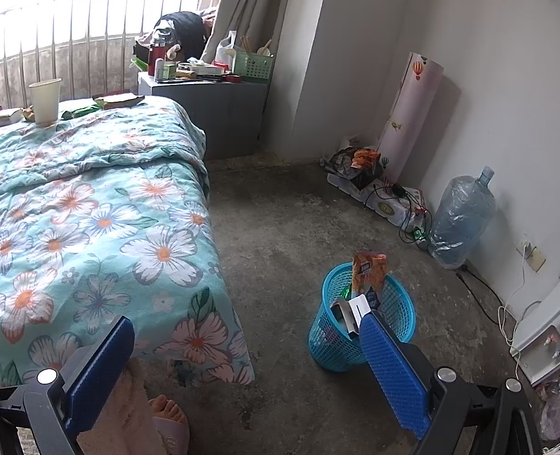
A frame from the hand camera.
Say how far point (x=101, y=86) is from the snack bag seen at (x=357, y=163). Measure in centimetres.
212.0 centimetres

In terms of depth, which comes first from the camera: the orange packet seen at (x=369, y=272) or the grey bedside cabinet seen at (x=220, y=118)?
the orange packet

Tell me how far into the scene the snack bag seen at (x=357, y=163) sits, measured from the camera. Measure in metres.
1.253 metres

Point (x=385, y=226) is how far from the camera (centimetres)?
127.3 centimetres

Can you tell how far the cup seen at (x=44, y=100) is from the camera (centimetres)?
34.9 centimetres

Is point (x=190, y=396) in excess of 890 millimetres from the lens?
no

